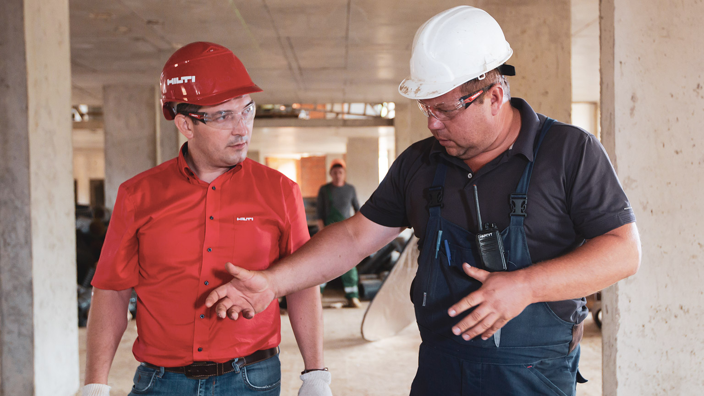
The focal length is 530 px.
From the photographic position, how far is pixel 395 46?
8.88m

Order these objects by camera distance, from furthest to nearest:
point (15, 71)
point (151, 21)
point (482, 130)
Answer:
point (151, 21) → point (15, 71) → point (482, 130)

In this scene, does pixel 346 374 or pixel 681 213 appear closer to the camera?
pixel 681 213

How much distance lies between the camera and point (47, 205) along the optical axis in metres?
4.25

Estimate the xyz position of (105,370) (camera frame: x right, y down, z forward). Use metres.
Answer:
(-0.88, 0.62, 1.89)

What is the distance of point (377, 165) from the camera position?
23.1 meters

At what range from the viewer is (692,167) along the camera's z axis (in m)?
2.81

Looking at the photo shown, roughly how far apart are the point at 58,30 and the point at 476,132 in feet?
13.6

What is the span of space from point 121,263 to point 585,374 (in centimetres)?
475

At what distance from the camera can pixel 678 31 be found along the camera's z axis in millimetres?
2799

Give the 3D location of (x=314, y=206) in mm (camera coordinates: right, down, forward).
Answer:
(-1354, 320, 18844)

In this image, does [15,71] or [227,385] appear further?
[15,71]

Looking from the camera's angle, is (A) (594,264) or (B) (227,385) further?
(B) (227,385)

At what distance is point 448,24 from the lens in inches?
65.5

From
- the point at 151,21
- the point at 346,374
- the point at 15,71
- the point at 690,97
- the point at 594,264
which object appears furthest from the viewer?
the point at 151,21

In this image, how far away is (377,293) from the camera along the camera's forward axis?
6070 millimetres

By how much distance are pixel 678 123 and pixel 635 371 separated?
1362mm

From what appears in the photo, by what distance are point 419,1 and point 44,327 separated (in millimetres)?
5381

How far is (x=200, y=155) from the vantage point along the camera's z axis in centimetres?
197

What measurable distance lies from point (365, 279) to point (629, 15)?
6.75 m

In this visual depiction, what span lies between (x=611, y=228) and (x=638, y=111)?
66.7 inches

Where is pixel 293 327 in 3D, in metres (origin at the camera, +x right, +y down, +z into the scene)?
(-0.24, 0.52, 2.10)

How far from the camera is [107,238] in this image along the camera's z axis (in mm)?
1904
